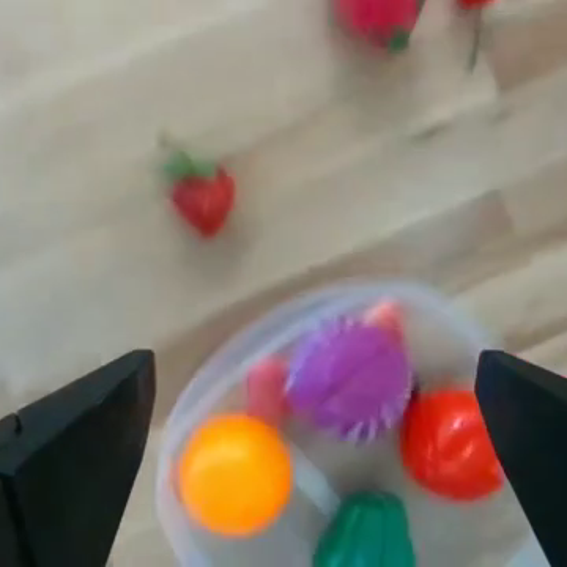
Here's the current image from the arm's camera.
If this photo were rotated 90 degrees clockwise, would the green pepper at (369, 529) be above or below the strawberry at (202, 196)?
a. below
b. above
a. below
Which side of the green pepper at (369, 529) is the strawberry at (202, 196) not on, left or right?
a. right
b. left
a. right
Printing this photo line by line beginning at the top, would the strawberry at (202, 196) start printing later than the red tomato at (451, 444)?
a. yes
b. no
b. no
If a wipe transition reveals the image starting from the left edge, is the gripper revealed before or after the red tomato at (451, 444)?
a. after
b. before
b. before
